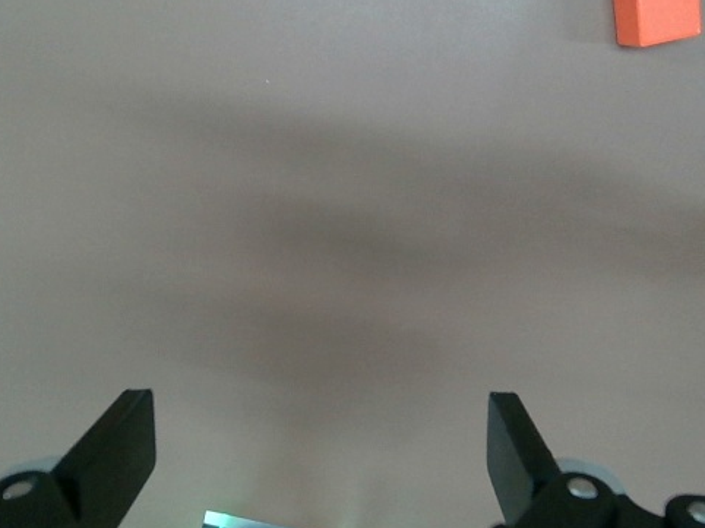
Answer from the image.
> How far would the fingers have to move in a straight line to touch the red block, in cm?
43.8 centimeters
